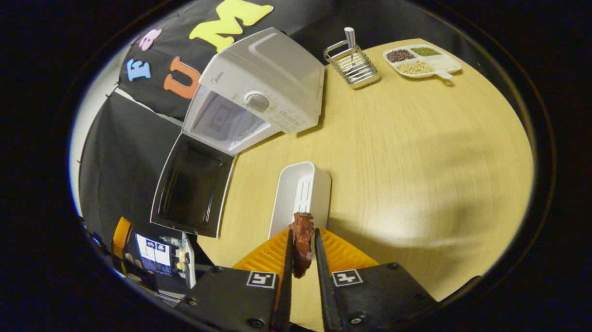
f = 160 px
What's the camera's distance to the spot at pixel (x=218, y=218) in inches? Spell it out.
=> seventeen inches
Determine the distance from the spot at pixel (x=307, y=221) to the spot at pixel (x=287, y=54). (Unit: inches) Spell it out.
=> fourteen inches
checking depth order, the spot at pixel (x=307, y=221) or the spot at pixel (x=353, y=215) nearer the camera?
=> the spot at pixel (x=307, y=221)
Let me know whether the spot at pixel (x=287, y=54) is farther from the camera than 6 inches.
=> yep
